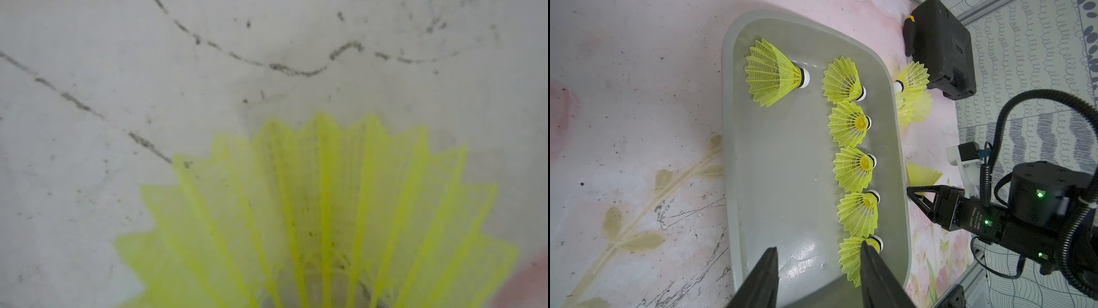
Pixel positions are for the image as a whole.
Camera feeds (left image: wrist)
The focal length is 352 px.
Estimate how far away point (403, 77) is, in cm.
8.6
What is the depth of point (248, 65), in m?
0.087
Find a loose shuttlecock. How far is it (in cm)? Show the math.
Location: (321, 267)
Endpoints: (141, 286), (499, 286)
Span in pixels = 499 - 141 = 358 px
True span ~ 9.8 cm
Depth = focal length * true span / span in pixels = 352 * 9.8 / 358 = 9.6 cm
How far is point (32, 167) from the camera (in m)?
0.094
